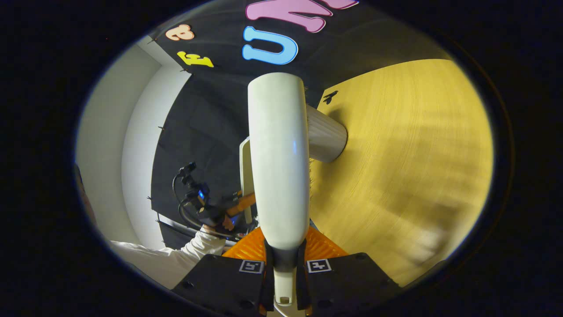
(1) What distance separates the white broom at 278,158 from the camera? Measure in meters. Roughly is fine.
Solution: Approximately 0.08 meters.
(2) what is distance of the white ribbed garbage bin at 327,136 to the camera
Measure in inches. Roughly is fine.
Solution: Approximately 19 inches.
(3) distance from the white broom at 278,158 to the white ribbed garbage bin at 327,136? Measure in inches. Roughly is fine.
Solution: Roughly 17 inches in a straight line.
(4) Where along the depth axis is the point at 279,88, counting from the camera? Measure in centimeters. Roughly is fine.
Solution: 8 centimeters from the camera.
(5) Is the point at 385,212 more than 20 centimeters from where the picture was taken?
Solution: Yes.
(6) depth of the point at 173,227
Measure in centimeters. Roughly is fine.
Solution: Maybe 135 centimeters.
